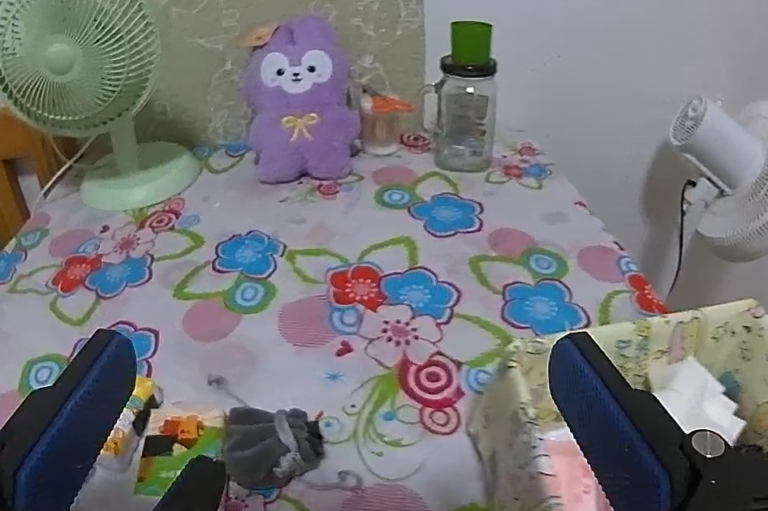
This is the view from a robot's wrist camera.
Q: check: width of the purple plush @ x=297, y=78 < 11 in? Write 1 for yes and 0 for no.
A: 1
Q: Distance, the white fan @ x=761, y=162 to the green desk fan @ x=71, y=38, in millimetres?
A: 957 mm or so.
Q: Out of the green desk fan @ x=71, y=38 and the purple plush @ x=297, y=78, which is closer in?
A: Should be the green desk fan.
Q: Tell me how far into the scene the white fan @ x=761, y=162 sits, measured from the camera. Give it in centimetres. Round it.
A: 58 cm.
